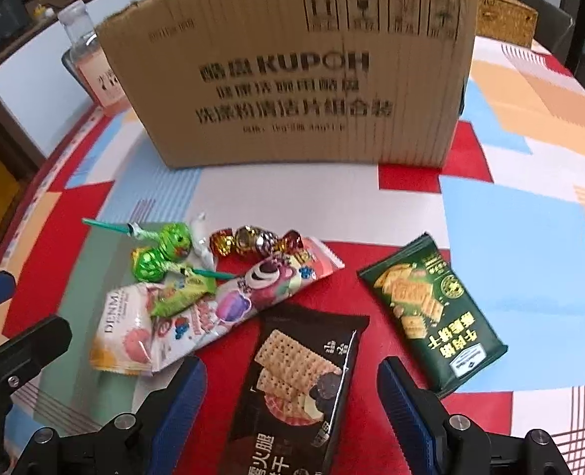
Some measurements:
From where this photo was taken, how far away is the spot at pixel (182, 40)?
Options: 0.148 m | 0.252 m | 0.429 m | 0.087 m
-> 0.148 m
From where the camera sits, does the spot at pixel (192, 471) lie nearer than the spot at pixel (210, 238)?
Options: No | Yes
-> Yes
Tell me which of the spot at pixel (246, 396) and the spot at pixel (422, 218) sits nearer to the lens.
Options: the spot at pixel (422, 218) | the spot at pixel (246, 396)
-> the spot at pixel (246, 396)
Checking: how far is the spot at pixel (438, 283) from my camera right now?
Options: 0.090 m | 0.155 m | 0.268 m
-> 0.155 m
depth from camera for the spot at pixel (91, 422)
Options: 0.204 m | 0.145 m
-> 0.145 m
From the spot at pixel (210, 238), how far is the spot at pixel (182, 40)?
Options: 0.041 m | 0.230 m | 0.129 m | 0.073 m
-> 0.129 m
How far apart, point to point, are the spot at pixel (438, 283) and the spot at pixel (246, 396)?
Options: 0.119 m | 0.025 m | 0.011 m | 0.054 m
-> 0.119 m
